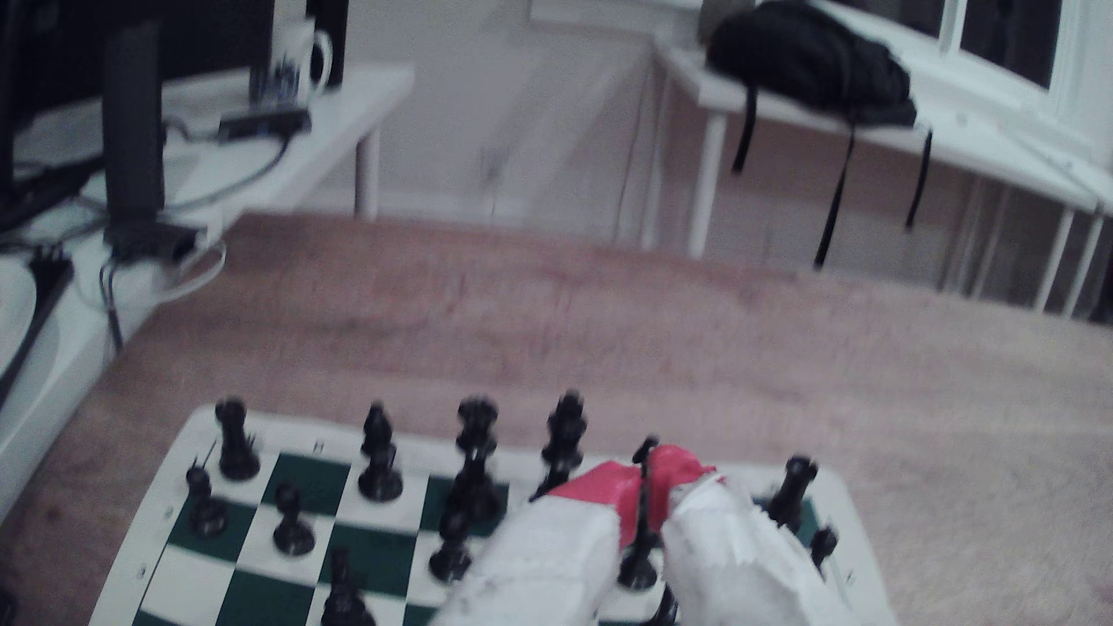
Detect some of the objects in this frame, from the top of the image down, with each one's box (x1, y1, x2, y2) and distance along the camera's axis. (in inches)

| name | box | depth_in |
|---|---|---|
| black backpack | [707, 0, 932, 268] | 49.5 |
| white mug | [267, 19, 333, 104] | 30.3 |
| small black box | [217, 107, 312, 143] | 28.9 |
| green white chessboard | [90, 406, 897, 626] | 9.0 |

